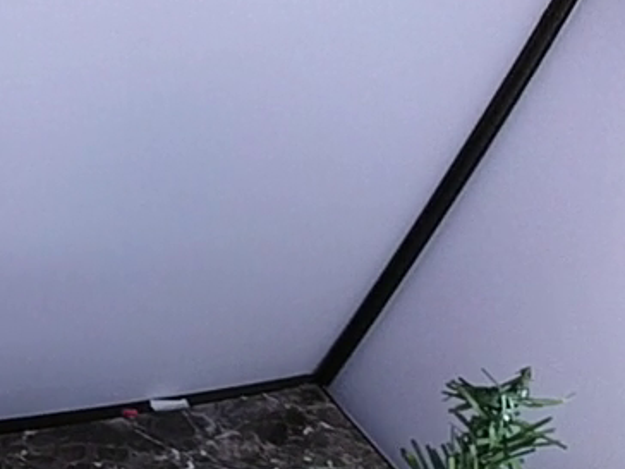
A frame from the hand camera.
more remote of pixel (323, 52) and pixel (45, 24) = pixel (323, 52)
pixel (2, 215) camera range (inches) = 20
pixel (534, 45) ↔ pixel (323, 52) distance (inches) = 18
